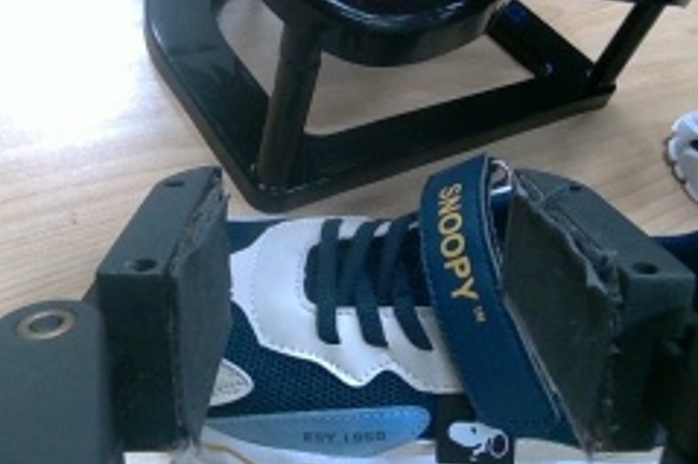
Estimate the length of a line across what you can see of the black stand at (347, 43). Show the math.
True size ≈ 28.6 cm
Edges: (150, 43), (641, 43)
Size in the image = 641 − 150 = 491 px
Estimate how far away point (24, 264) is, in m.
0.242
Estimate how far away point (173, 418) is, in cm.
8.3
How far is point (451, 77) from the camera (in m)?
0.390
